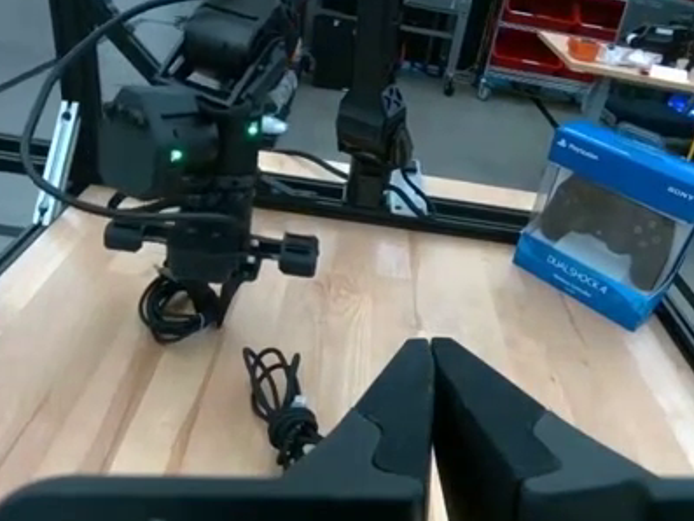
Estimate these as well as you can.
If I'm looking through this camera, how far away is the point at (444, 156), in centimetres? Roughly 313.4cm from the viewpoint.
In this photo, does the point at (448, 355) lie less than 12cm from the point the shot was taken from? Yes.
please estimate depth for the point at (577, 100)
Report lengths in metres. That's 4.408m.
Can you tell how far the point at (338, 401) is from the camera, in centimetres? That's 48.5cm.
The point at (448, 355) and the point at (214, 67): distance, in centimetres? Approximately 37.8cm.
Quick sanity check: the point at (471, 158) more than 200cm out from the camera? Yes.
